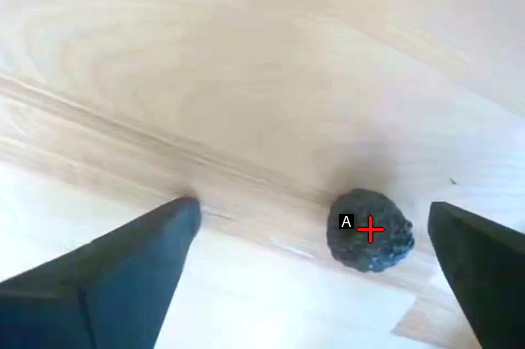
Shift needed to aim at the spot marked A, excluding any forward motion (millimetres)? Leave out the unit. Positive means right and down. (16, 1)
